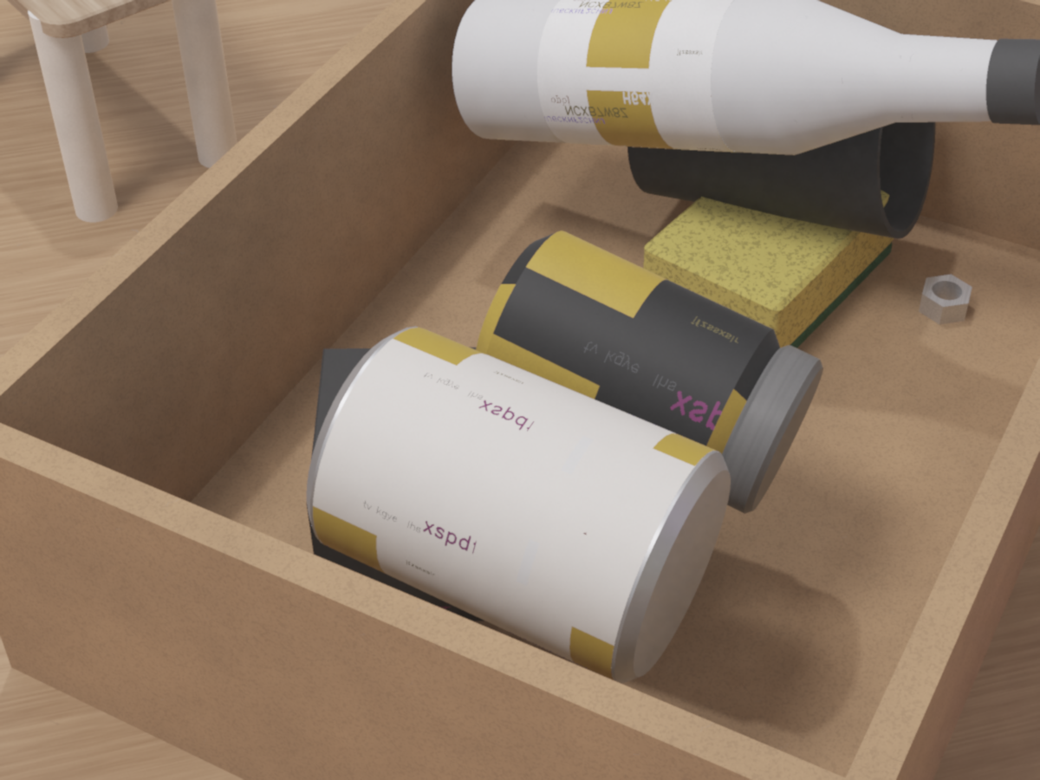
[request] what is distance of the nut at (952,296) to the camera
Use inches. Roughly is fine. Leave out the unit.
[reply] 29
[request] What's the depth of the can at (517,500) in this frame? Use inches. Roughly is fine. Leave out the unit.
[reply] 19
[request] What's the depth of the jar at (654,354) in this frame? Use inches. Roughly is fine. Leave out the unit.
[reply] 21
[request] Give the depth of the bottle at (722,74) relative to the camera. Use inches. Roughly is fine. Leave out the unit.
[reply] 25
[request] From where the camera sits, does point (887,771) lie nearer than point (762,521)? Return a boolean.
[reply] True
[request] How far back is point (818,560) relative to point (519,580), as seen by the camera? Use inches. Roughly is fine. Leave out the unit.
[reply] 6
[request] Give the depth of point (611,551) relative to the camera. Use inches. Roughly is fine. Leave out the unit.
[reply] 19
